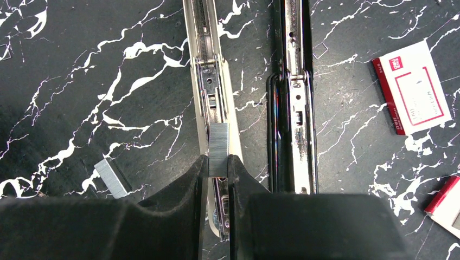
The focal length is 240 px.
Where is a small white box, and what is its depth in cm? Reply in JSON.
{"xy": [404, 67], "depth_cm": 18.8}
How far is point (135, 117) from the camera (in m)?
0.205
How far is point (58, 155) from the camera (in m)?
0.208
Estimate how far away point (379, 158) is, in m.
0.201
